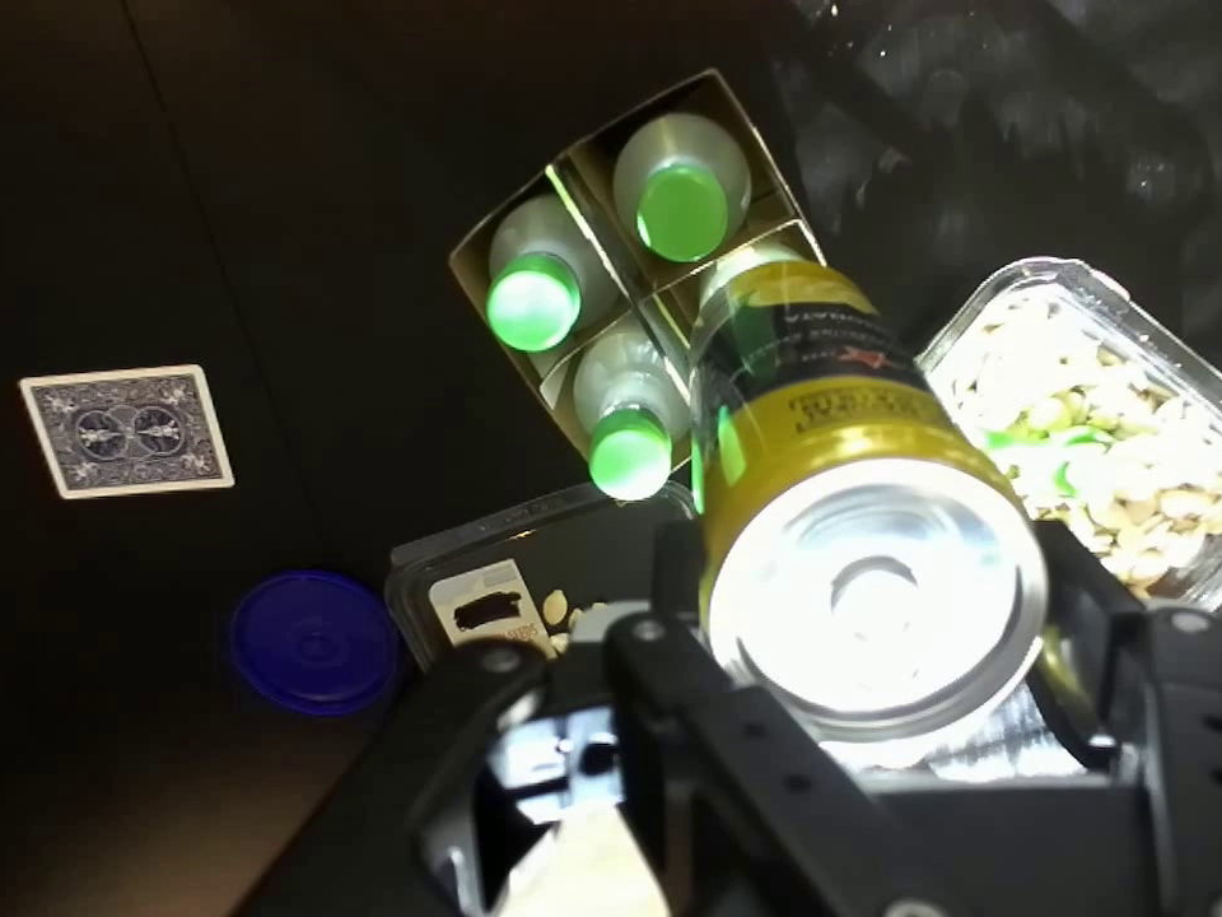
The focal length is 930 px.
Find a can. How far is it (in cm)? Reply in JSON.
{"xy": [835, 406], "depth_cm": 16.2}
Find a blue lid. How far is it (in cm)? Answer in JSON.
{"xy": [313, 642], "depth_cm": 50.9}
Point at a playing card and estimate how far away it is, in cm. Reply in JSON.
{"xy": [130, 429], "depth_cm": 46.8}
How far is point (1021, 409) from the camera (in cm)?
39.8
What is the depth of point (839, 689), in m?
0.16
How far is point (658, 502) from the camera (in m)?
0.48
